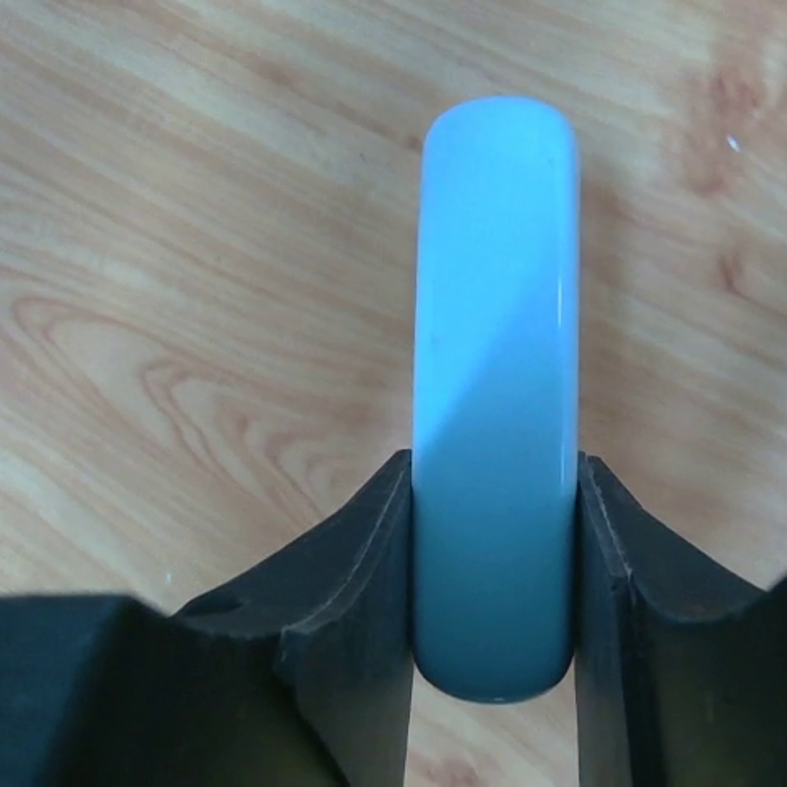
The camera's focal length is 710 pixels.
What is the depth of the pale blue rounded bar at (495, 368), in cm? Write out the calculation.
Physical size: about 10.1 cm
Opposite edges: (491, 701), (499, 97)
Apparent size = sqrt((499 - 491)^2 + (701 - 97)^2) = 604 px
Depth = focal length * physical size / apparent size = 710 * 10.1 / 604 = 11.9 cm
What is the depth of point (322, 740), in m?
0.068
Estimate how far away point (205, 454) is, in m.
0.182
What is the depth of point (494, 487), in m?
0.115
